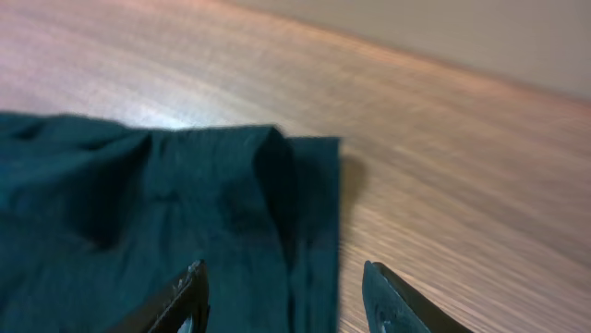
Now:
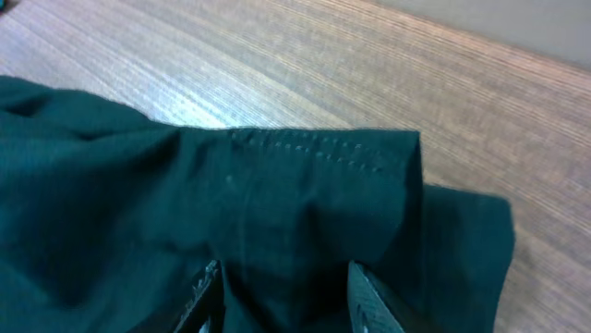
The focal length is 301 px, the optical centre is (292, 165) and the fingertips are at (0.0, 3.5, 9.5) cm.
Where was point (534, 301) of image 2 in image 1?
[366, 189]
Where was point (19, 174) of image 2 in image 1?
[56, 174]
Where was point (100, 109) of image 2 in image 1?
[88, 126]
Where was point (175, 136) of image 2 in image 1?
[148, 136]
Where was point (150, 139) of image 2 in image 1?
[133, 141]
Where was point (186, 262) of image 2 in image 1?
[169, 205]
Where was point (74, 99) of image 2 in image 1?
[64, 122]
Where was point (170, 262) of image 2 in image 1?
[161, 207]
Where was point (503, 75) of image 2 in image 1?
[354, 59]
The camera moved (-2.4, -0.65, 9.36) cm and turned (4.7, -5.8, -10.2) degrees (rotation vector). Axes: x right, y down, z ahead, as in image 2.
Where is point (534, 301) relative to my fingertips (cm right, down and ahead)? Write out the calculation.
Match in image 1: (366, 189)
Lens distortion: small
Without the rotation = (366, 189) rotated by (-4.7, 5.8, 10.2) degrees = (392, 231)
Disparity in x = 392 - 534 = -142 px
Pixels from centre = 392 - 292 = 100 px
Depth = (focal length × move right - pixels from centre × move ahead) / disparity = (301 × (-2.4) - 100 × 9.36) / (-142) = (-722.4 - 936) / (-142) = -1658.4 / (-142) = 11.7 cm
Right of the camera = (x - centre x) × depth / focal length = (534 - 292) × 11.7 / 301 = 9.4 cm
Down from the camera = (y - centre y) × depth / focal length = (301 - 165) × 11.7 / 301 = 5.3 cm
Offset = (right, down, depth) - fingertips = (9.4, 5.3, 11.7) - (0.0, 3.5, 9.5) = (9.4, 1.8, 2.2) cm
Would closing now pinch that exact spot? no
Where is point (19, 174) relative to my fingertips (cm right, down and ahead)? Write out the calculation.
Match in image 1: (56, 174)
Lens distortion: small
Without the rotation = (56, 174) rotated by (-4.7, 5.8, 10.2) degrees = (101, 161)
Disparity in x = 101 - 19 = 82 px
Pixels from centre = 101 - 292 = -191 px
Depth = (focal length × move right - pixels from centre × move ahead) / disparity = (301 × (-2.4) - (-191) × 9.36) / 82 = (-722.4 - (-1787.76)) / 82 = 1065.36 / 82 = 13.0 cm
Right of the camera ≈ -12.0 cm
Down from the camera ≈ 0.4 cm
Offset = (right, down, depth) - fingertips = (-12.0, 0.4, 13.0) - (0.0, 3.5, 9.5) = (-12.0, -3.1, 3.5) cm
Would closing now pinch that exact spot? no
